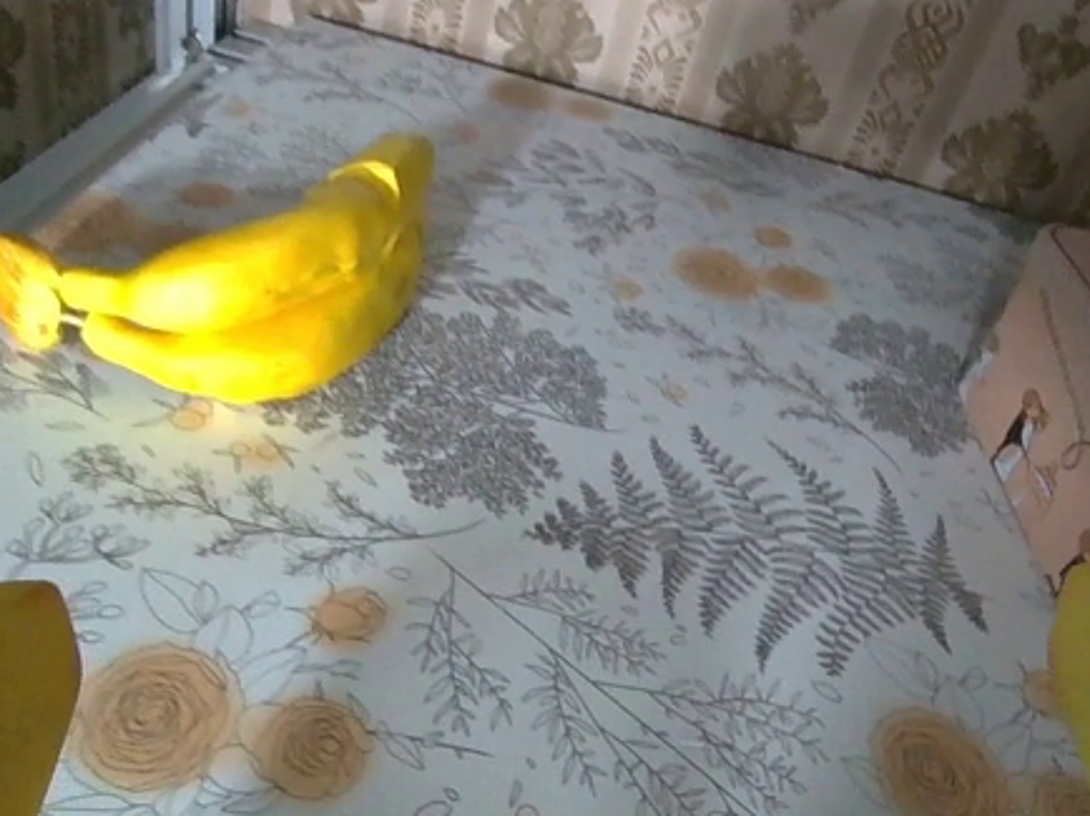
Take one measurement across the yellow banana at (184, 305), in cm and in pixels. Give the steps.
Actual size ≈ 14.6 cm
Opposite edges: (24, 346), (423, 246)
Apparent size = √((423 − 24)² + (346 − 246)²) = 411 px
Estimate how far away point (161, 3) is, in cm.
59.5
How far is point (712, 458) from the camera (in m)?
0.36
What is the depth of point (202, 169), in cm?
45.0
